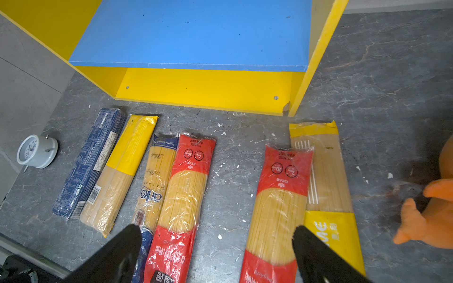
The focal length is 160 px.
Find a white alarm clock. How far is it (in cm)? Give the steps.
Position in the image: (37, 151)
Endpoints: (34, 166), (40, 136)
Apparent span = √((40 - 34)² + (166 - 136)²) = 31 px
Physical span ≈ 8.1 cm
Depth = focal length · physical span / apparent span = 160 · 8.1 / 31 = 41.8 cm
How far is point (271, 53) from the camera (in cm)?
24.5
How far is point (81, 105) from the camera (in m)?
0.52
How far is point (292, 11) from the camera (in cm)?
26.1
